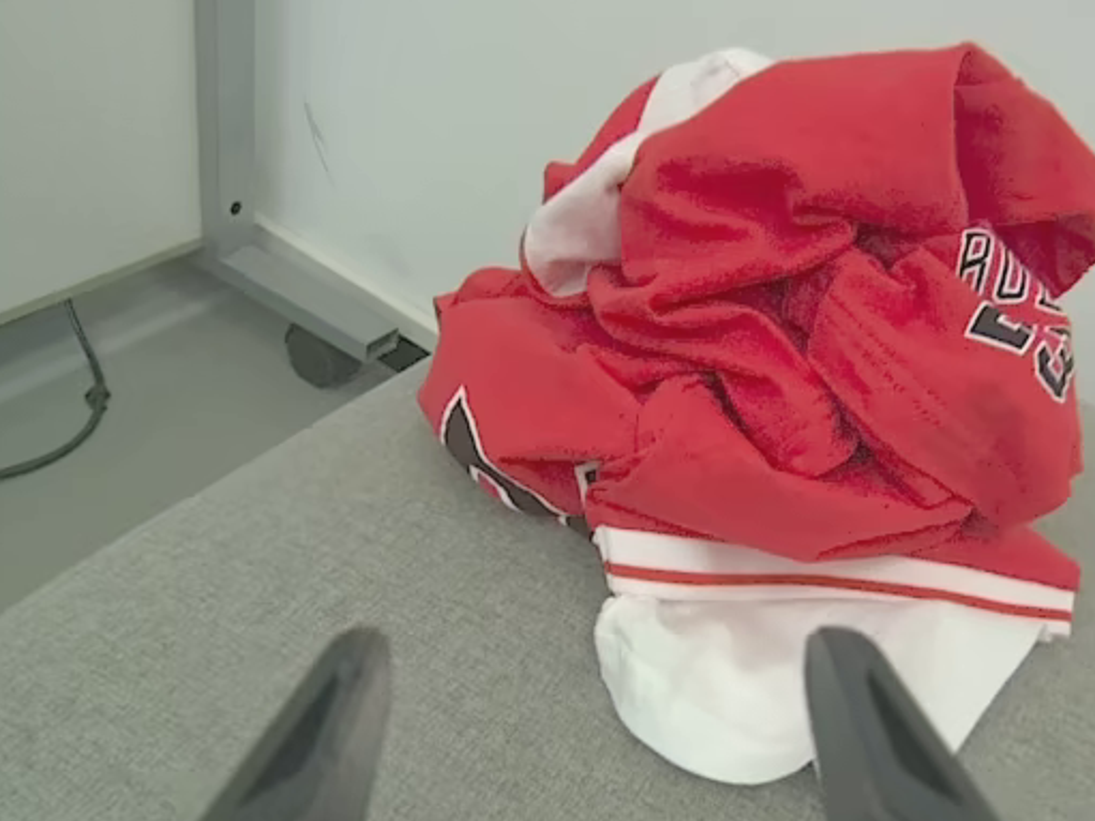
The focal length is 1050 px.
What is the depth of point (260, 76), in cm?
83.1
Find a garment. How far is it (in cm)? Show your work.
Position in the image: (753, 376)
Edges: (762, 58), (762, 779)
Apparent size = 779 − 58 = 721 px
True size ≈ 18.8 cm
Distance from the camera = focal length × true size ÷ apparent size = 1050 × 18.8 ÷ 721 = 27.4 cm
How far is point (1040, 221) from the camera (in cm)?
33.5
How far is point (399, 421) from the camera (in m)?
0.35
